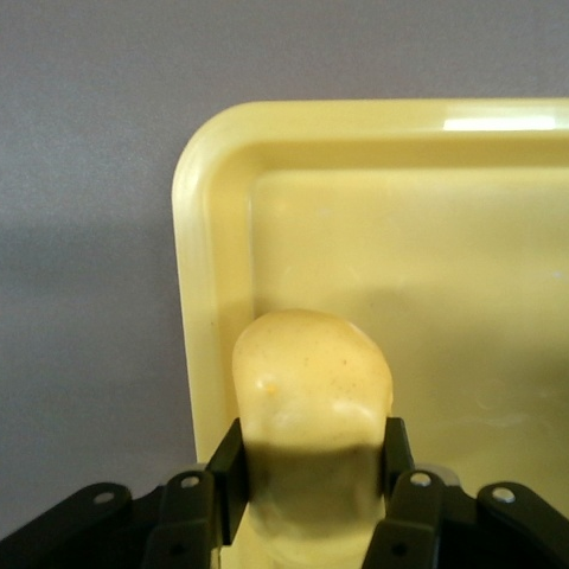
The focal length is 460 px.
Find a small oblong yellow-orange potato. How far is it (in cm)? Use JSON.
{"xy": [311, 376], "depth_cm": 14.5}
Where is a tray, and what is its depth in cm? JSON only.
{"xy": [524, 249], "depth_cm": 21.6}
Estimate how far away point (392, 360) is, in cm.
22.8
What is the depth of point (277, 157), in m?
0.195
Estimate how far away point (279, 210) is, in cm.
21.3
